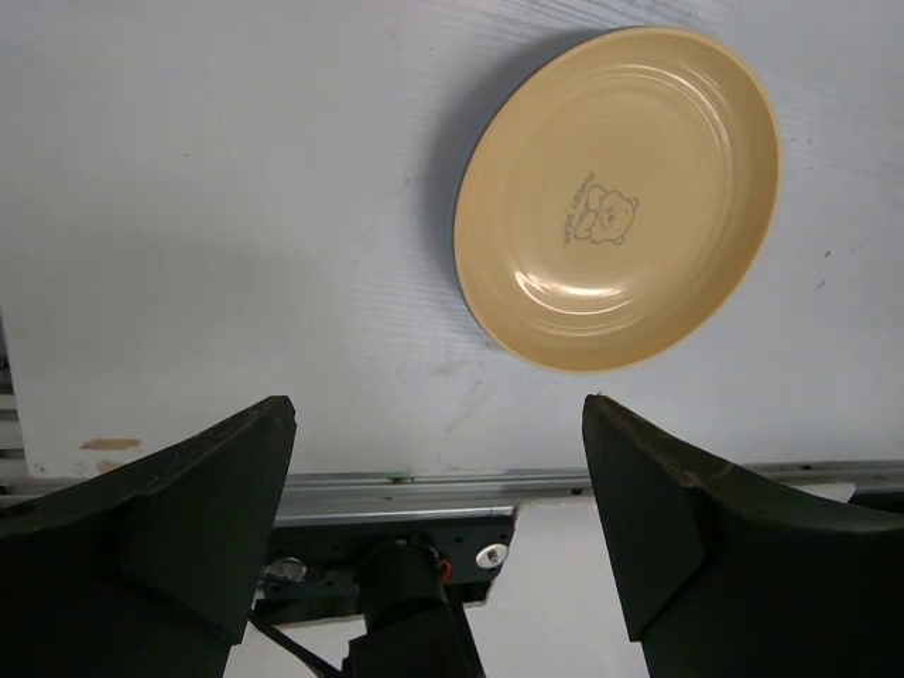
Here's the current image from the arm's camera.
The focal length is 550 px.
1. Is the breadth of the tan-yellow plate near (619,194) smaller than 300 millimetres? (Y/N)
Y.
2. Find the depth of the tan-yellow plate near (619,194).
337 millimetres.
